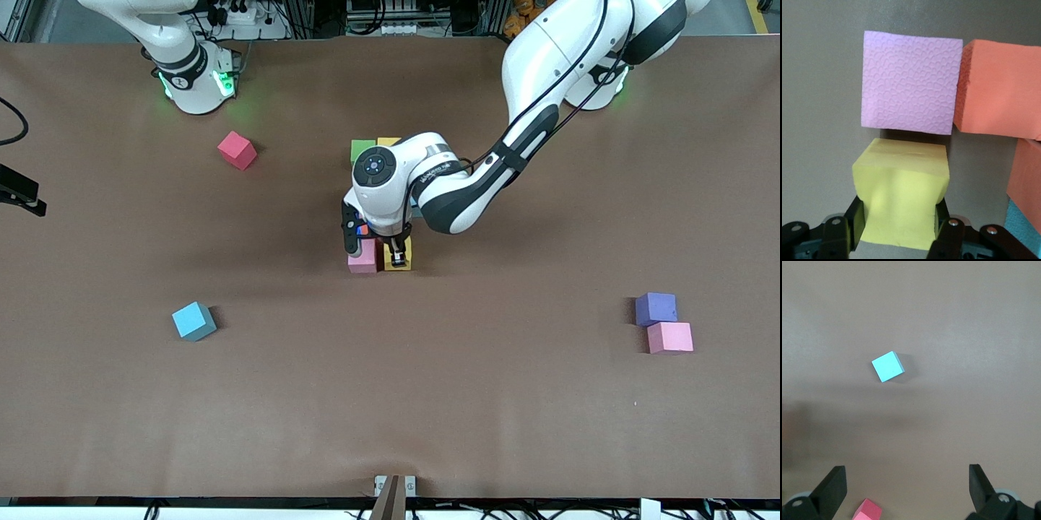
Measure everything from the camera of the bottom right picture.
From the camera, how far is the cyan block @ (889, 367) (mm)? Just the number.
522

Distance from pixel (806, 473) to the cyan block @ (889, 367) (mm)? Just the number.
426

What distance is there between pixel (990, 358) and pixel (963, 393) (mm)? Just the number.
120

distance from pixel (798, 427) to pixel (937, 382) (mm)? Just the number.
431

How far away does pixel (990, 358) sit from the point where this was shot (mm)? Just the number.
557

Tell me the distance from the viewpoint to pixel (937, 382). Give it in mm. Just the number.
577

Give an estimate of the distance between pixel (923, 436) and pixel (847, 315). Give it in mm. Just the number.
397

